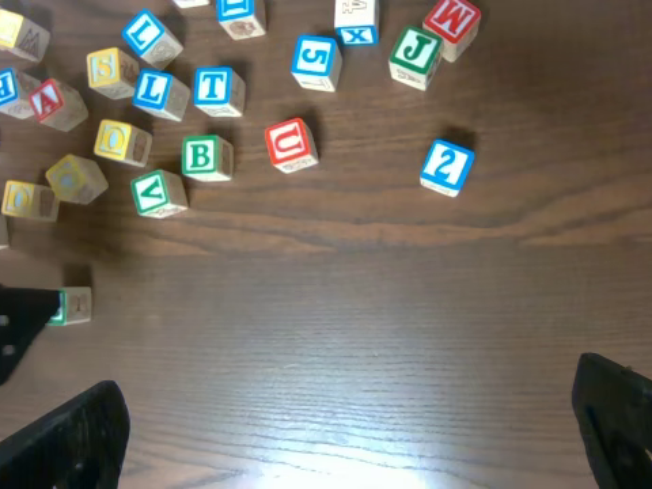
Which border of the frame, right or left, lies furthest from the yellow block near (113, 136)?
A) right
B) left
A)
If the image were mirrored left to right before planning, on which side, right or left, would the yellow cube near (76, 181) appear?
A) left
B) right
B)
